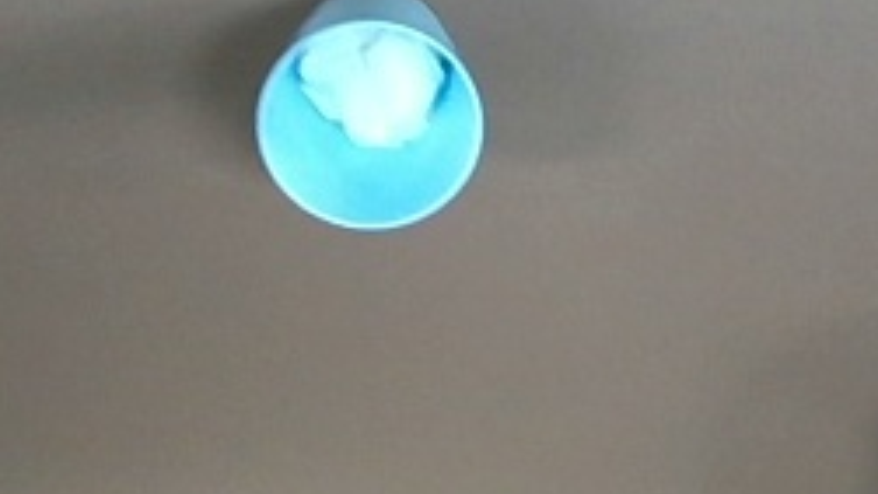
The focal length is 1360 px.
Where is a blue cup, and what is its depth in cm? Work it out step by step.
Position in the image: (351, 183)
Opposite edges: (289, 49), (462, 180)
Size in pixels = √((462 - 289)² + (180 - 49)²) = 217 px
Actual size ≈ 8.5 cm
Depth = focal length × actual size / size in pixels = 1360 × 8.5 / 217 = 53.3 cm
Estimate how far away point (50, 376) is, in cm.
58.2
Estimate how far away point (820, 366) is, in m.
0.591
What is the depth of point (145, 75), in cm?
53.9
